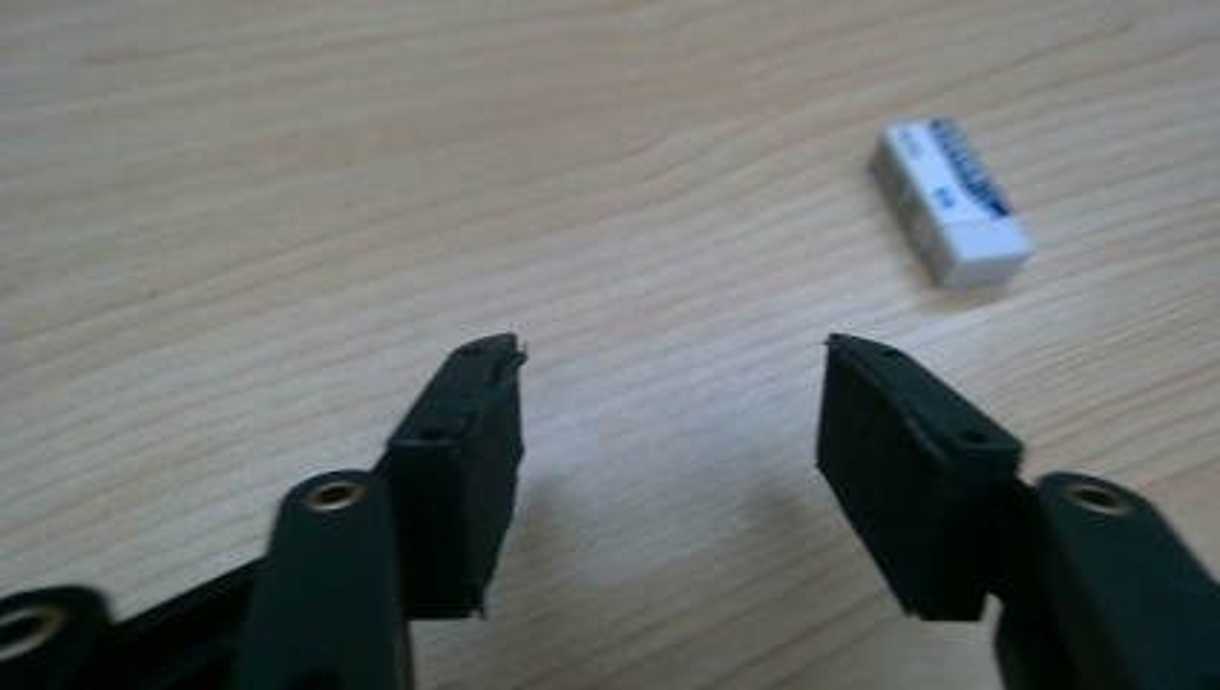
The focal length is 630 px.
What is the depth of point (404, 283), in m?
0.14
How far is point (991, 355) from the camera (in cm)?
12.9
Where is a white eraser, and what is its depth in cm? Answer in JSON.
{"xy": [962, 225], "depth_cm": 13.4}
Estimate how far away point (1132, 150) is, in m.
0.16
